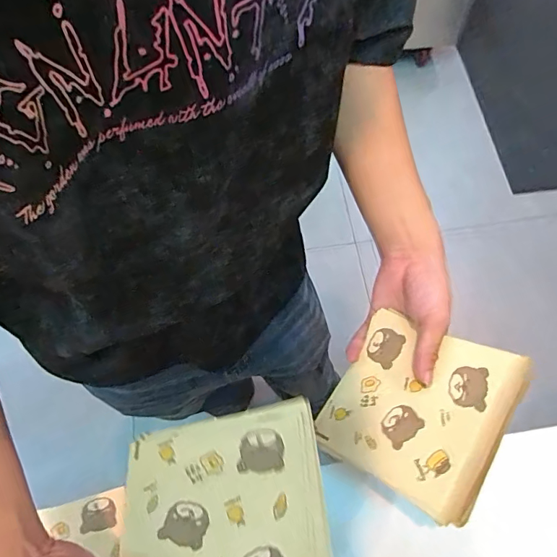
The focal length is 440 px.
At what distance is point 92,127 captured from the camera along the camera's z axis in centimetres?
23.1

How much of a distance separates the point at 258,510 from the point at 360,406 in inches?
5.50

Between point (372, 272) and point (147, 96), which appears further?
point (372, 272)

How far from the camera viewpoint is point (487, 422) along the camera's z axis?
0.36m

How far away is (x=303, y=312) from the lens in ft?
2.02

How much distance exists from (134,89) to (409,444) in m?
0.33

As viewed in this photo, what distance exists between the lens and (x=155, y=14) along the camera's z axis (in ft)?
0.67

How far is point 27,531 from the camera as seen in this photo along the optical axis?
294 millimetres

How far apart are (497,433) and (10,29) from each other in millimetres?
399

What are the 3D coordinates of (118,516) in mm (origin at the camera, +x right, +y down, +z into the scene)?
(-165, 248, 441)

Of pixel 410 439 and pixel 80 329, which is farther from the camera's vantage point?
pixel 410 439

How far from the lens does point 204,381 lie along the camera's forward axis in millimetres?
589

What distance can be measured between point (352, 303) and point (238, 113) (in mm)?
1240

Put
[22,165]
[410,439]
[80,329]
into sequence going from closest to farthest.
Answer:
[22,165], [80,329], [410,439]

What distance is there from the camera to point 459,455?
1.169ft

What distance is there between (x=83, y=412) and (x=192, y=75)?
1172mm

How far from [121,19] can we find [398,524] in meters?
0.47

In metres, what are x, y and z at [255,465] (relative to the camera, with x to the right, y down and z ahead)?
(-0.017, 0.144, 0.328)

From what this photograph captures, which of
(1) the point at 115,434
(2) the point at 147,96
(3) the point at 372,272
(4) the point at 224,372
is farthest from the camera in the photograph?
(3) the point at 372,272

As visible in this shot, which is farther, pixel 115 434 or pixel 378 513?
pixel 115 434

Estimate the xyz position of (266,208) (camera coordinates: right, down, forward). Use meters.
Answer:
(-0.008, -0.051, 0.338)

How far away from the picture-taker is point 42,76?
0.19 metres

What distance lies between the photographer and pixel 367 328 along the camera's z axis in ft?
1.44
